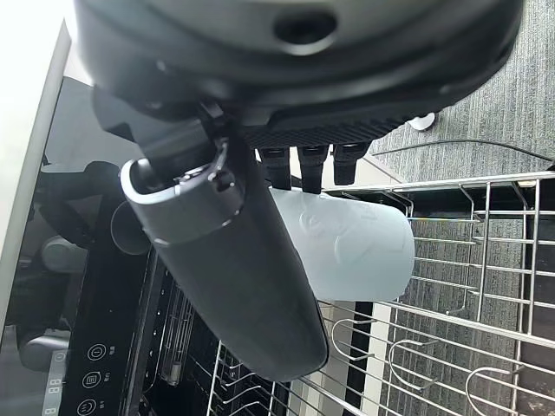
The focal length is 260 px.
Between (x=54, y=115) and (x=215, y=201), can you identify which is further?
(x=54, y=115)

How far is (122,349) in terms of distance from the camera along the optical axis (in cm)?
22.4

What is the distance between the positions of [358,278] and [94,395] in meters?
0.23

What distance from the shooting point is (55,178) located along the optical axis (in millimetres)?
184

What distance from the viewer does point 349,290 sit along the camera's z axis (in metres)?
0.15

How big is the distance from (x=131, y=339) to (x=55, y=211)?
0.12m

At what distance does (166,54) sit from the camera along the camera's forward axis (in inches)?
1.65

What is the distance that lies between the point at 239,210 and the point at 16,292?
0.21 metres

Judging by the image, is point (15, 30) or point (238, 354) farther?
point (15, 30)

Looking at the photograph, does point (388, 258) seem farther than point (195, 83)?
Yes

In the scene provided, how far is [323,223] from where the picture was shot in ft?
0.48

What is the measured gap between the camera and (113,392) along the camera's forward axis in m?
0.22

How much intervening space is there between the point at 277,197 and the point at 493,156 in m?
0.62

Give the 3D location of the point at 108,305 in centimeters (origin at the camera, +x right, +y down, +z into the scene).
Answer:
(-14.0, 7.5, 21.5)

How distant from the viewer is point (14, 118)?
160 mm

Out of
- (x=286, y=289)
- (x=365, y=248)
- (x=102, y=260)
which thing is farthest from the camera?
(x=102, y=260)

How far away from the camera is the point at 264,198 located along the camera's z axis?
0.198 ft

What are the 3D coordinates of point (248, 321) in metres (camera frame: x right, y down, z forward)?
(-0.008, 0.028, 0.067)

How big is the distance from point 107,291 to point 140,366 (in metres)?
0.08

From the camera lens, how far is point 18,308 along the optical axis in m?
0.17

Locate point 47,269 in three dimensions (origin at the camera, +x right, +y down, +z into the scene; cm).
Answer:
(-16.4, 3.8, 18.3)

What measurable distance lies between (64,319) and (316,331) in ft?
0.69

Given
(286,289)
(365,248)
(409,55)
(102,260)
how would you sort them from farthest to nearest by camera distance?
1. (102,260)
2. (365,248)
3. (286,289)
4. (409,55)
